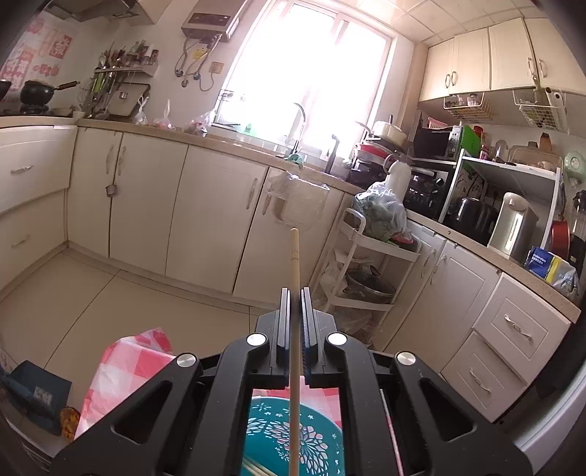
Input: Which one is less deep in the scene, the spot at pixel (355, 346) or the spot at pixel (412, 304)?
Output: Of the spot at pixel (355, 346) and the spot at pixel (412, 304), the camera is closer to the spot at pixel (355, 346).
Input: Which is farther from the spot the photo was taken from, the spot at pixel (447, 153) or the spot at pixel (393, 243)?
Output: Comparing the spot at pixel (447, 153) with the spot at pixel (393, 243), the object at greater depth is the spot at pixel (447, 153).
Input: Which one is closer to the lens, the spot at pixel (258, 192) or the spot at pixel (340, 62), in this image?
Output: Looking at the spot at pixel (258, 192) and the spot at pixel (340, 62), what sits nearer the lens is the spot at pixel (258, 192).
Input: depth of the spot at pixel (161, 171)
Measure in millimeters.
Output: The distance from the camera to the spot at pixel (161, 171) comes out to 859 mm.
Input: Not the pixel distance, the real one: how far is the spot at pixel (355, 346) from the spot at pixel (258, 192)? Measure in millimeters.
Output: The vector from the spot at pixel (355, 346) to the spot at pixel (258, 192) has a length of 935 mm.
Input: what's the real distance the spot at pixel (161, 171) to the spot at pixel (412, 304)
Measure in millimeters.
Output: Taking depth into account, the spot at pixel (161, 171) and the spot at pixel (412, 304) are 1285 mm apart.
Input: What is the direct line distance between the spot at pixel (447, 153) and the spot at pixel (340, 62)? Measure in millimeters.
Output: The actual distance between the spot at pixel (447, 153) and the spot at pixel (340, 62) is close to 1030 mm.
